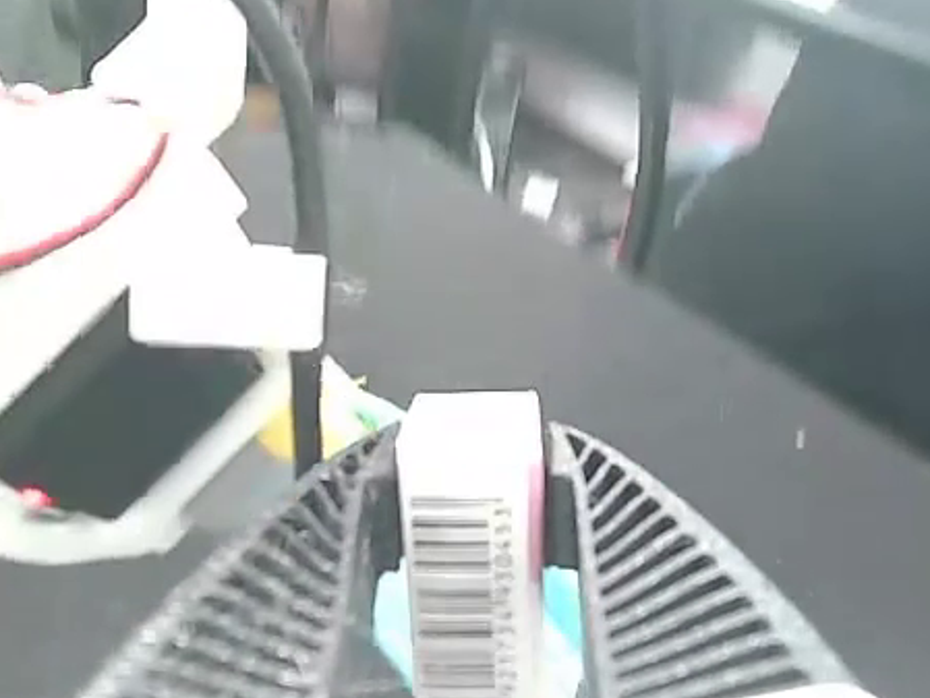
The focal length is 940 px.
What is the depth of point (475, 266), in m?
0.593
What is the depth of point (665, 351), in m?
0.538
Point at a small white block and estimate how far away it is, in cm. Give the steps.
Location: (473, 570)
Endpoints: (409, 592), (541, 592)
Size in pixels = 541 − 409 = 132 px
Actual size ≈ 1.7 cm
Depth = focal length × actual size ÷ size in pixels = 940 × 1.7 ÷ 132 = 12.1 cm
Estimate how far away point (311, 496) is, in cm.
10.8
